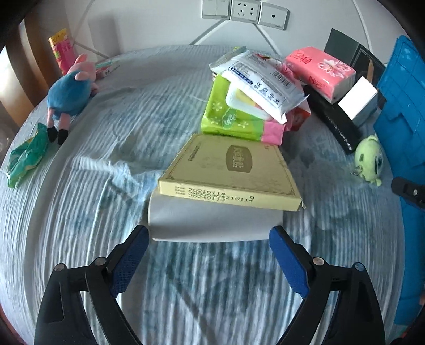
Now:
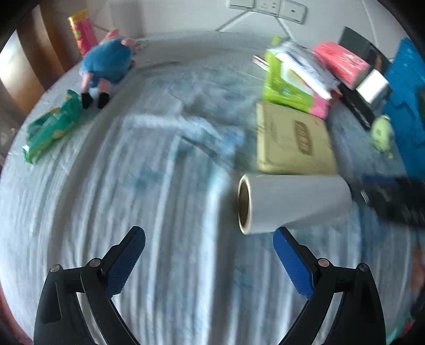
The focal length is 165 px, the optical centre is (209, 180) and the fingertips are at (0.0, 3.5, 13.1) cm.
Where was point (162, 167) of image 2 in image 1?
[92, 212]
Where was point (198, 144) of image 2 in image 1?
[120, 191]
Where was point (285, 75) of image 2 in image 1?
[230, 99]
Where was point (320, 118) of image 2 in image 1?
[275, 148]
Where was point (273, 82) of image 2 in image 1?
[213, 109]
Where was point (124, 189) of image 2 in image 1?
[67, 227]
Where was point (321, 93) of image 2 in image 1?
[276, 117]
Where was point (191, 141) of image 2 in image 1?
[115, 188]
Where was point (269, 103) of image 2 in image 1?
[203, 138]
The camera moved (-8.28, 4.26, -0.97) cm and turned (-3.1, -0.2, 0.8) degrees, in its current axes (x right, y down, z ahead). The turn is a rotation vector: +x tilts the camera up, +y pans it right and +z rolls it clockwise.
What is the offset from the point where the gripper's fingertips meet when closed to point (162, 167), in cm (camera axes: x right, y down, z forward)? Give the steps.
In image 1: (92, 212)
Lens distortion: too large to triangulate
Depth ≈ 15.8 cm
Right of the camera ≈ -4.7 cm
Down from the camera ≈ -1.3 cm
Offset = (right, down, depth) - fingertips = (-4.7, -1.3, 15.8) - (0.0, 3.5, 13.1) = (-4.7, -4.8, 2.7) cm
Between the fingers? no
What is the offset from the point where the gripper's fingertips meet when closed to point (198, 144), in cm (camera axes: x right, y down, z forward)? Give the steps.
In image 1: (120, 191)
Lens distortion: too large to triangulate
Depth ≈ 16.9 cm
Right of the camera = (x - centre x) * depth / focal length = (198 - 209) * 16.9 / 165 = -1.1 cm
Down from the camera = (y - centre y) * depth / focal length = (144 - 180) * 16.9 / 165 = -3.7 cm
Offset = (right, down, depth) - fingertips = (-1.1, -3.7, 16.9) - (0.0, 3.5, 13.1) = (-1.1, -7.2, 3.8) cm
Between the fingers? no
